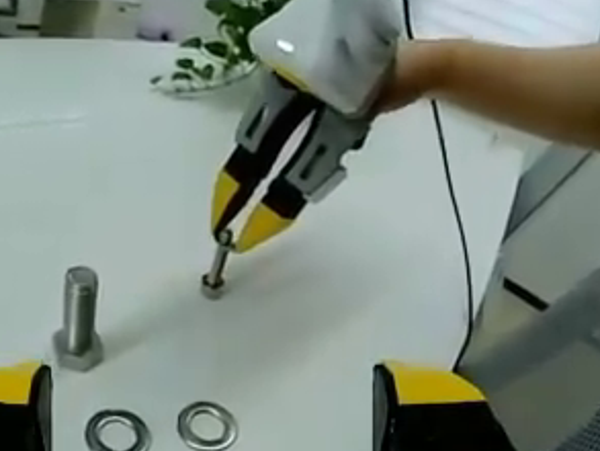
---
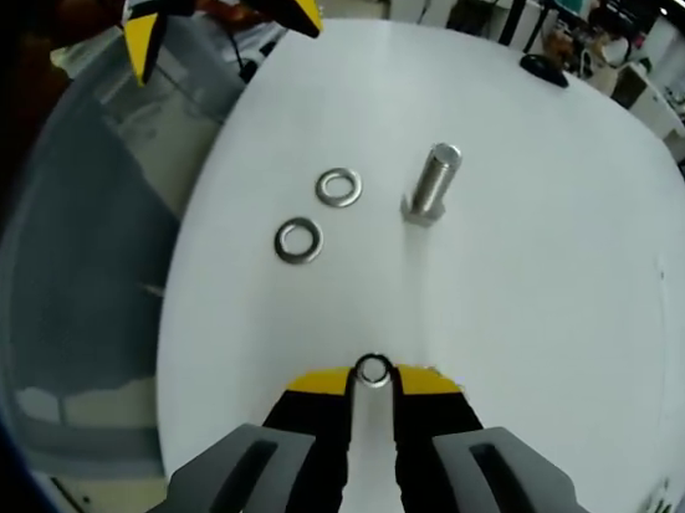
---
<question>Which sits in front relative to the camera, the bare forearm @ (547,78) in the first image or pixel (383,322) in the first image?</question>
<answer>the bare forearm @ (547,78) in the first image</answer>
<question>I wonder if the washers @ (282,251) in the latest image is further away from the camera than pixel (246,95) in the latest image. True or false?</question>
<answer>false</answer>
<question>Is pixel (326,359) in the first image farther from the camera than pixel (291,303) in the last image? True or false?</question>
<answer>true</answer>
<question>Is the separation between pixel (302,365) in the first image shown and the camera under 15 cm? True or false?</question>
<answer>false</answer>
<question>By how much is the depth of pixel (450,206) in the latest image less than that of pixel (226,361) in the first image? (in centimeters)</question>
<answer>9.5 cm</answer>
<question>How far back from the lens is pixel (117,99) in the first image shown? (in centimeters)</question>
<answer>roughly 68.6 cm</answer>
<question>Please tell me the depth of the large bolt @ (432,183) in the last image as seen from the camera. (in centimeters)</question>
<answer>roughly 14.7 cm</answer>
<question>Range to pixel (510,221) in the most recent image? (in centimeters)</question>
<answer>roughly 18.5 cm</answer>
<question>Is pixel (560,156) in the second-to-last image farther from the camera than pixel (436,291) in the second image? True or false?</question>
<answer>true</answer>
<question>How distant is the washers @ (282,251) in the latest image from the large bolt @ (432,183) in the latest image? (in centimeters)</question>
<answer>roughly 11.0 cm</answer>
